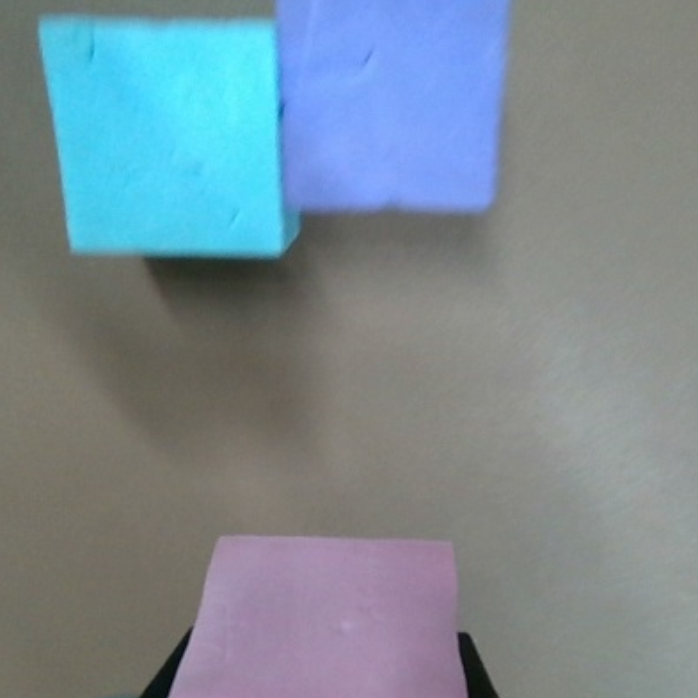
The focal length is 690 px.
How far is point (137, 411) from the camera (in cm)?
27.6
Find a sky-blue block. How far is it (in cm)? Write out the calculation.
Pixel: (164, 107)
Opposite edges: (55, 136), (277, 136)
Apparent size = 277 - 55 = 222 px
Physical size ≈ 6.0 cm
Depth = focal length * physical size / apparent size = 690 * 6.0 / 222 = 18.6 cm
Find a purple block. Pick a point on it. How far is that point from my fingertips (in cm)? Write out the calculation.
Where the fingertips would meet: at (330, 686), depth ≈ 16.4 cm
Purple block: at (393, 77), depth ≈ 18.1 cm
Forward = object depth - fingertip depth = 18.1 - 16.4 = 1.7 cm
Right of the fingertips ≈ 1.6 cm
Down from the fingertips ≈ -15.4 cm
Straight-line distance = sqrt(forward^2 + right^2 + down^2) = sqrt(1.7^2 + 1.6^2 + (-15.4)^2) = 15.6 cm
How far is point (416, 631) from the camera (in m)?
0.147
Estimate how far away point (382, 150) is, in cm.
18.7
